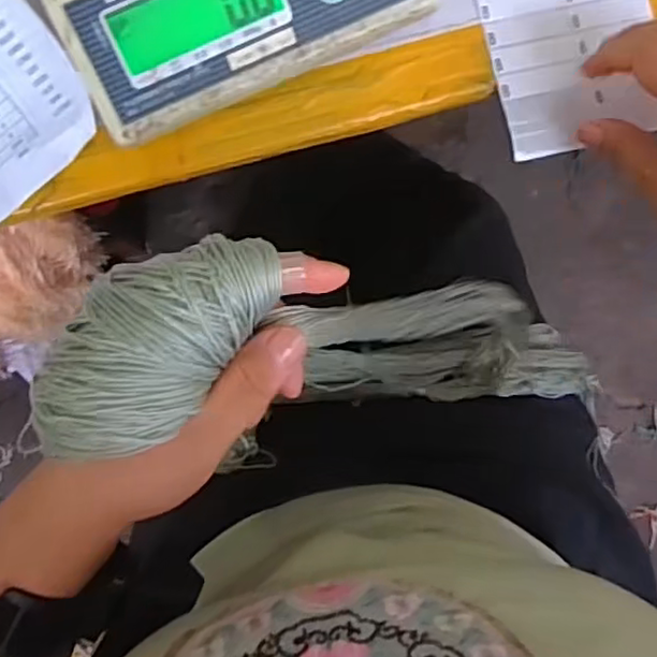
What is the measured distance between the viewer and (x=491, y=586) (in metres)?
0.29

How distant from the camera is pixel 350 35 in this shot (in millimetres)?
394

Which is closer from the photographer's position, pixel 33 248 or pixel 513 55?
pixel 513 55

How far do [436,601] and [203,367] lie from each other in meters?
0.13

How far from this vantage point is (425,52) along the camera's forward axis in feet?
1.37

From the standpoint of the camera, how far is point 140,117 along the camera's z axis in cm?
38.4

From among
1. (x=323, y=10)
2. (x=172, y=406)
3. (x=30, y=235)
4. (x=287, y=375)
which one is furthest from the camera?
(x=30, y=235)

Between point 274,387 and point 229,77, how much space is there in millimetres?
203

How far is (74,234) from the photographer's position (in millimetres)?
681

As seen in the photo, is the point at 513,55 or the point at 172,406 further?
the point at 513,55

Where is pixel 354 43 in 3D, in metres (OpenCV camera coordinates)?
(0.015, -0.163, 0.398)

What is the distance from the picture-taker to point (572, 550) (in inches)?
19.54

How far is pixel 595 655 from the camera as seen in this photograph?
0.832 ft

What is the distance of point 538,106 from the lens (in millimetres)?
414

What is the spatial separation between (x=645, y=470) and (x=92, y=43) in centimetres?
98.0

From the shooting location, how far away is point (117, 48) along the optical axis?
14.65 inches

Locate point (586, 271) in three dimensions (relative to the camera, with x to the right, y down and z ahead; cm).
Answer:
(39.7, -8.8, 107.0)

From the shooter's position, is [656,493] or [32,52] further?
[656,493]

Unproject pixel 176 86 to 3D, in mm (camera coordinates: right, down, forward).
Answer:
(-84, -133, 383)

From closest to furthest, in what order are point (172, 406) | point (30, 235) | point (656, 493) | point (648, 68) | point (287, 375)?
1. point (172, 406)
2. point (287, 375)
3. point (648, 68)
4. point (30, 235)
5. point (656, 493)

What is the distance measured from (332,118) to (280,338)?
196 mm

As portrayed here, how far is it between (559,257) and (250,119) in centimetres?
78.1

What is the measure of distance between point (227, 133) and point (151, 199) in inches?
26.62
